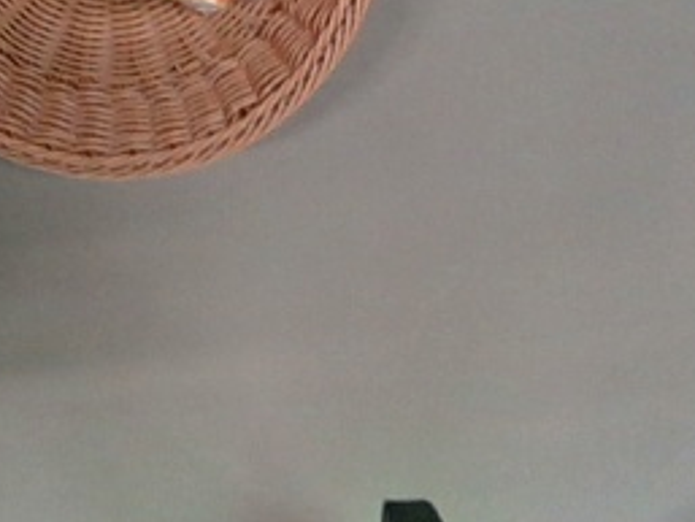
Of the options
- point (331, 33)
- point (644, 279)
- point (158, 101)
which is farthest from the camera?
point (644, 279)

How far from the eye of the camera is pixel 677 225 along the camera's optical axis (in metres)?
0.672

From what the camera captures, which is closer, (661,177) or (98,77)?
(98,77)

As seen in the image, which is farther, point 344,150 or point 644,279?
point 644,279

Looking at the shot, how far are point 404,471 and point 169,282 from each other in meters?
0.214

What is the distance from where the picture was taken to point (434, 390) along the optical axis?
28.14 inches

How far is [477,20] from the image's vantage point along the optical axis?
0.605 metres

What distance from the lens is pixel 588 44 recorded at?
616mm

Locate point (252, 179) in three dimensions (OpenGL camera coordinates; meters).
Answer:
(-0.059, 0.050, -0.639)

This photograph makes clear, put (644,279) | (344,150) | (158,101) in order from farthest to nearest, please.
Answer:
1. (644,279)
2. (344,150)
3. (158,101)

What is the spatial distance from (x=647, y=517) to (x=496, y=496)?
0.352 ft

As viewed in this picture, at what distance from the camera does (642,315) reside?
69.9 centimetres

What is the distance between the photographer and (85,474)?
28.68 inches

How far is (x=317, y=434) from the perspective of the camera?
2.378 feet

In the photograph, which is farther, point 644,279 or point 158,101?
point 644,279

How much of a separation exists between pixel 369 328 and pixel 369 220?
77 millimetres

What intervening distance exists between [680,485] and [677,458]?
0.023 metres

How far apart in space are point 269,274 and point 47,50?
0.197m

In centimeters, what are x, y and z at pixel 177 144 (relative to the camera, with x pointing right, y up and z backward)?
(-9.6, 6.5, -57.9)

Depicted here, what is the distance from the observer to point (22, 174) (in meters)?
0.627

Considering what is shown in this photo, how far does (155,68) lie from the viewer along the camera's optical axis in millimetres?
592

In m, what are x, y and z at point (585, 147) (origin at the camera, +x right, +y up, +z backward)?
(0.140, 0.069, -0.645)

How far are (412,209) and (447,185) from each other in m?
0.026
